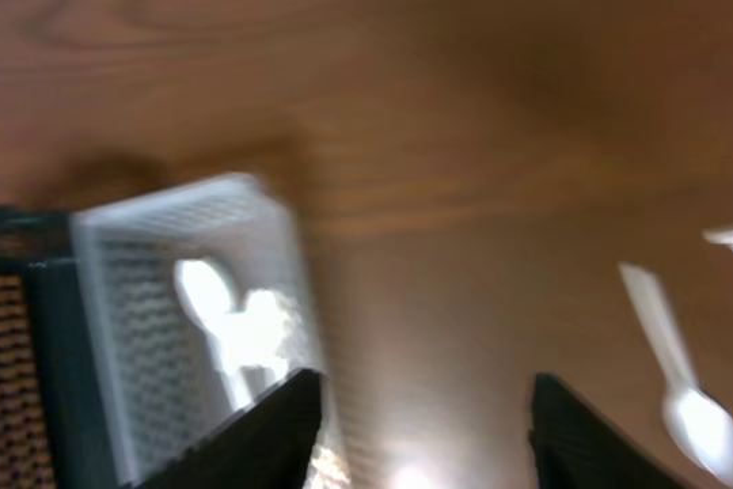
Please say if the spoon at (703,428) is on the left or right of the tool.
Right, judging by the image.
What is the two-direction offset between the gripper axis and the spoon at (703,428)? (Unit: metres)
To center the spoon at (703,428) on the tool axis, the gripper moves 0.222 m right and 0.208 m down.
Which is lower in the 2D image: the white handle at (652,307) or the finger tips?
In the 2D image, the finger tips appear lower than the white handle at (652,307).
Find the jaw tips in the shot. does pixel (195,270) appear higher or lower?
In the shot, pixel (195,270) appears higher than the jaw tips.
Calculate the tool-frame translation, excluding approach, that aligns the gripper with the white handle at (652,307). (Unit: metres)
The gripper should go 0.185 m right and 0.126 m down.
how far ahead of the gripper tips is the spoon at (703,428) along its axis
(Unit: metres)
0.185 m in the pointing direction.
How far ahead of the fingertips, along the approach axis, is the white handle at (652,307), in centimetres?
Around 23.4 cm forward.
